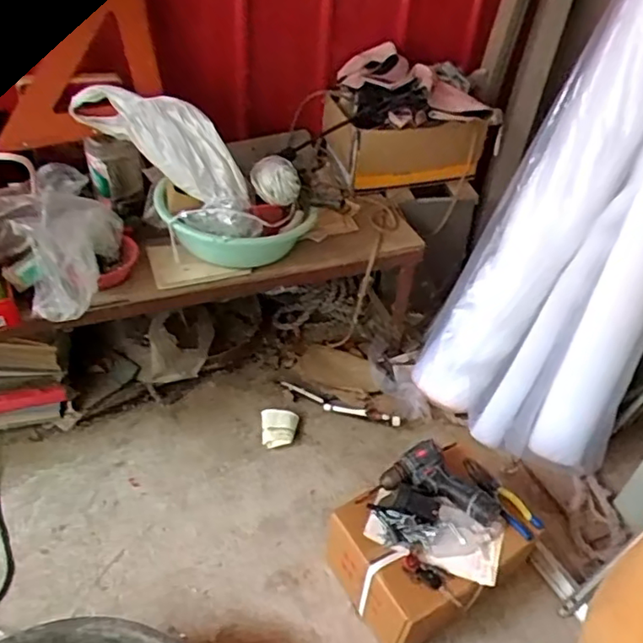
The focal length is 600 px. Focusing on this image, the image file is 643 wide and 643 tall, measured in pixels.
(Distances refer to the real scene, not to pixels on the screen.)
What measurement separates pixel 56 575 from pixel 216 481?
1.241 feet

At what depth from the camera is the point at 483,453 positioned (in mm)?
1524

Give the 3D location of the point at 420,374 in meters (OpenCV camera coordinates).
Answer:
(0.261, 0.139, 1.570)

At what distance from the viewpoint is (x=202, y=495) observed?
53.79 inches

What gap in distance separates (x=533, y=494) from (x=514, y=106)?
106.0 cm

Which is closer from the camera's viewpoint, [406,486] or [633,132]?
[406,486]

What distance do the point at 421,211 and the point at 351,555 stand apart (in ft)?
3.138

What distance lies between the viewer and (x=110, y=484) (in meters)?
1.392

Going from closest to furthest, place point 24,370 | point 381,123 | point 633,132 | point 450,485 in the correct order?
point 450,485, point 633,132, point 24,370, point 381,123

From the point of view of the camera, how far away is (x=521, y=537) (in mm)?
1102

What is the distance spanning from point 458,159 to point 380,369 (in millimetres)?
624

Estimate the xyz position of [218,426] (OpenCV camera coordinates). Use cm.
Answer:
(-26.3, 27.0, 153.0)

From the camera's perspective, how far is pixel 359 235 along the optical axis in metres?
1.498

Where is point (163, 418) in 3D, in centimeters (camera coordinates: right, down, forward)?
(-41.2, 25.4, 155.3)

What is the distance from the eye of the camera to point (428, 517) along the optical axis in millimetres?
1129

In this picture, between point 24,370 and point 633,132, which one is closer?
point 633,132

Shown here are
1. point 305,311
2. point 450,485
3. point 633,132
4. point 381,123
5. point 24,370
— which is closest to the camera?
point 450,485

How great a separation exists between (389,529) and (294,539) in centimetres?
28.0

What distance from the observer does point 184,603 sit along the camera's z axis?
1186 millimetres

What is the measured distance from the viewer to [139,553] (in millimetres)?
1263

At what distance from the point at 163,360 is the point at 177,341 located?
0.064m

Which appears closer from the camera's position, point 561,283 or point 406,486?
point 406,486

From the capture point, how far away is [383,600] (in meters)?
1.055
